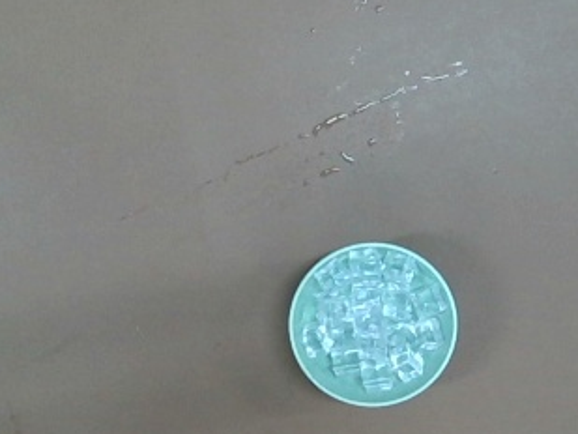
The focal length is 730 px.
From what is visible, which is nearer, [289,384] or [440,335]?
[440,335]

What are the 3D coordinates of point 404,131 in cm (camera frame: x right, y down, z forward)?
(9.7, -7.0, 60.8)

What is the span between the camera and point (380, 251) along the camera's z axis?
57.6 cm

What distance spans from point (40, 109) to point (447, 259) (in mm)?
368

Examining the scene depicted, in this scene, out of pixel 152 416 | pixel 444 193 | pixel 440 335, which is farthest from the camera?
pixel 152 416

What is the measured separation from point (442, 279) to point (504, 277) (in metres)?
0.08

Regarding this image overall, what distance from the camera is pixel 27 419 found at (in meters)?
0.66

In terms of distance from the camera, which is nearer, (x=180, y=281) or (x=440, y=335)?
(x=440, y=335)

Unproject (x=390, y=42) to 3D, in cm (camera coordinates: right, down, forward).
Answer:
(8.3, -14.2, 60.3)

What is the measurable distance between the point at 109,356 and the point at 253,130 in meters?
0.24

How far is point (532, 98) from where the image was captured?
59.6cm

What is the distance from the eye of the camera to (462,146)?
60.4 cm

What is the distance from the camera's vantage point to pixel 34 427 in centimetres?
65.9

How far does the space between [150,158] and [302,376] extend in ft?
0.75

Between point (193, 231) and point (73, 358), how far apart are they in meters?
0.16

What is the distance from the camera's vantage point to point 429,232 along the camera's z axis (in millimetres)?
612

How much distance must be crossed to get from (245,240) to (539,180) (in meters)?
0.25

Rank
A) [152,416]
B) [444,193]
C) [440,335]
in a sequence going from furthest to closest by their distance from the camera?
[152,416] → [444,193] → [440,335]

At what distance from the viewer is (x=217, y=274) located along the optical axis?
63.2cm

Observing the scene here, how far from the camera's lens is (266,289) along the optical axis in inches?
24.76

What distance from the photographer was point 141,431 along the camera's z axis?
2.134 feet

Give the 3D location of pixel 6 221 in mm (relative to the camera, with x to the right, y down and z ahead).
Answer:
(-244, 5, 645)

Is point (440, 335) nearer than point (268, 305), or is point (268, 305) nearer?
point (440, 335)
